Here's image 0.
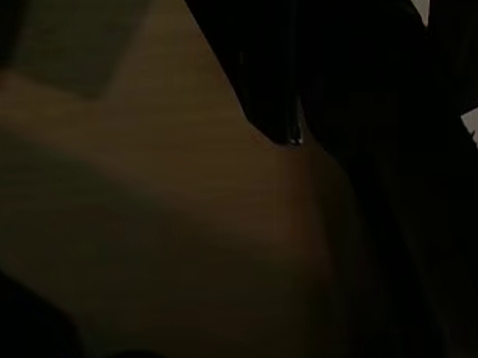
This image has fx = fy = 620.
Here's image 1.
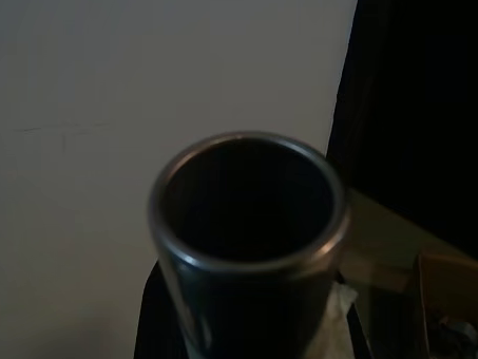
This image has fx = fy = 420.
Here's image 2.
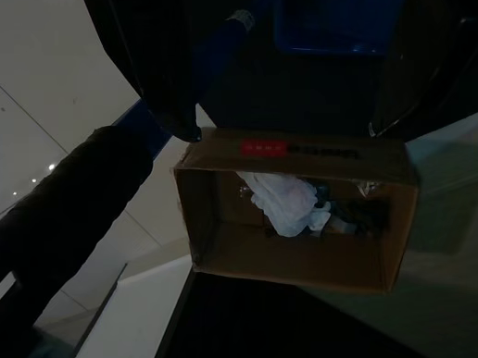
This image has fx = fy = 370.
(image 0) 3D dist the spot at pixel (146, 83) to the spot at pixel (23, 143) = 194 mm
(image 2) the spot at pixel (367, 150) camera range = 666 mm
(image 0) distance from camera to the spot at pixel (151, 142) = 875 mm
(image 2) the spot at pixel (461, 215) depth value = 776 mm
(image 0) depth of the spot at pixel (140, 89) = 829 mm
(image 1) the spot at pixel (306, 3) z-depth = 342 mm
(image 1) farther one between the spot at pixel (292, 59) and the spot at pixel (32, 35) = the spot at pixel (292, 59)
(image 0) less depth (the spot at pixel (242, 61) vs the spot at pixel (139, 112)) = the spot at pixel (242, 61)
